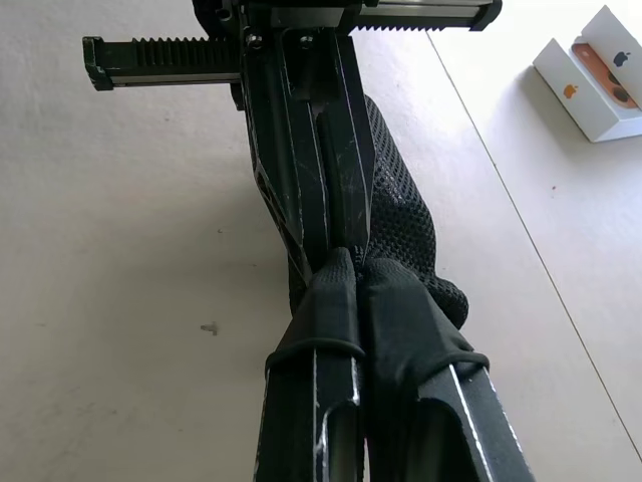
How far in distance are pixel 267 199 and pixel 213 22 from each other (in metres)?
0.07

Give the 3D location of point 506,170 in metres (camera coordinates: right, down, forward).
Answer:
(0.140, -0.053, 0.289)

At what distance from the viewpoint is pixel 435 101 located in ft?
1.00

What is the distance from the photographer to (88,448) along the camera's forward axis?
0.16m

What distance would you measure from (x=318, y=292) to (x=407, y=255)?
5.9cm

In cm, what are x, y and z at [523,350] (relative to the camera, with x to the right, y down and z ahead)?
(12.0, 6.3, 22.7)

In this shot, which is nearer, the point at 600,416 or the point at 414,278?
the point at 414,278

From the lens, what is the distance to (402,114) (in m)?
0.29

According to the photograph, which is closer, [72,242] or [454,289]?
[454,289]

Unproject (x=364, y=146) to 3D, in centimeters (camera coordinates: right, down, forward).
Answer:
(1.4, -2.7, 11.3)

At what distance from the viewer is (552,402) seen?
217 mm

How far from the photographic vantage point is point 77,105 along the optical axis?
0.23 m

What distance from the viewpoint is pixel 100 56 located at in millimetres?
122

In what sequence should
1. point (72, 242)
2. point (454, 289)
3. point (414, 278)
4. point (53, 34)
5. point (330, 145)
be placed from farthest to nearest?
point (53, 34) > point (72, 242) > point (454, 289) > point (330, 145) > point (414, 278)

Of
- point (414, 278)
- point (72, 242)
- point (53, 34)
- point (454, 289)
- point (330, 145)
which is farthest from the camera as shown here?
point (53, 34)

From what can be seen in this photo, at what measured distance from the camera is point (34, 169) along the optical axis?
0.685 feet

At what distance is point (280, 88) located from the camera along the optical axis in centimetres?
11.5

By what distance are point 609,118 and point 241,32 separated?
0.32m

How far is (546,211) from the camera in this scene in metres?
0.28

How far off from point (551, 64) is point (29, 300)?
1.373 ft

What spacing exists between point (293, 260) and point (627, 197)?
31.7 cm

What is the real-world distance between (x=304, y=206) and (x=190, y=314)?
4.56 inches
